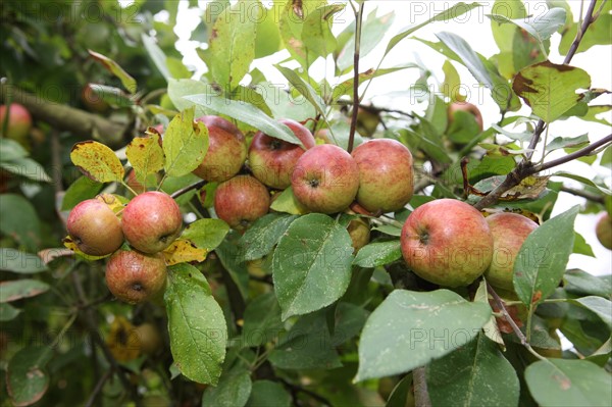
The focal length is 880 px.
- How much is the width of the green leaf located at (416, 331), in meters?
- approximately 0.051 m
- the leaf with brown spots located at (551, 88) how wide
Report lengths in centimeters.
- approximately 4.6 cm
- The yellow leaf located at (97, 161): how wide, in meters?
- approximately 0.030 m
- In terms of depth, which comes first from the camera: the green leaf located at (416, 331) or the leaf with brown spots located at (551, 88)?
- the green leaf
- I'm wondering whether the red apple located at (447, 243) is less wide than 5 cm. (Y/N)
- N
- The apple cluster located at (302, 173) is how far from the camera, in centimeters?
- approximately 73.3 cm
